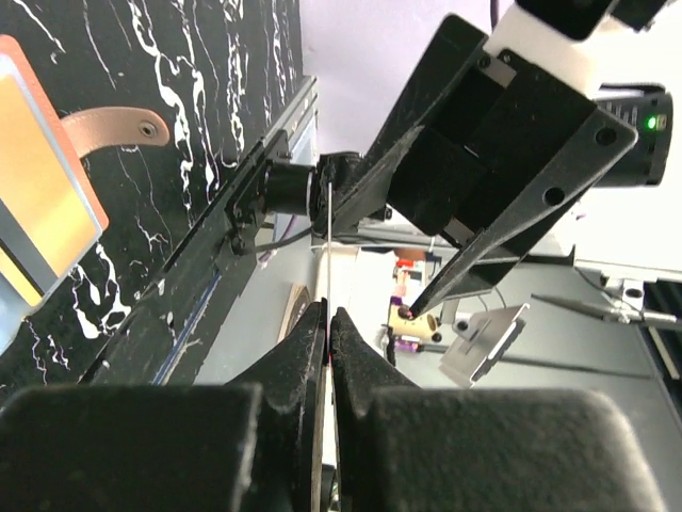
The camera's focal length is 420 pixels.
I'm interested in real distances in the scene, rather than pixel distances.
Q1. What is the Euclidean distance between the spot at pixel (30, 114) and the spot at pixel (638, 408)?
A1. 388.0 centimeters or so.

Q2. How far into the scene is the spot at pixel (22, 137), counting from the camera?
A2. About 17.6 centimeters from the camera.

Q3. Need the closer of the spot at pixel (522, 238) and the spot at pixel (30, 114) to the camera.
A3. The spot at pixel (30, 114) is closer to the camera.

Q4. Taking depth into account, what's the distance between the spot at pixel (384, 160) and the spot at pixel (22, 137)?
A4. Roughly 15.9 centimeters in a straight line.

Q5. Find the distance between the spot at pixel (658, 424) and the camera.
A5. About 298.8 centimeters from the camera.

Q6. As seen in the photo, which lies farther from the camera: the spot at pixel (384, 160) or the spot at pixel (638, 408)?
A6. I think the spot at pixel (638, 408).

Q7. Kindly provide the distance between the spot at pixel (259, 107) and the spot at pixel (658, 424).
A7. They're about 375.4 centimeters apart.

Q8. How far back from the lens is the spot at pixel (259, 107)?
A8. 48.2 centimeters.

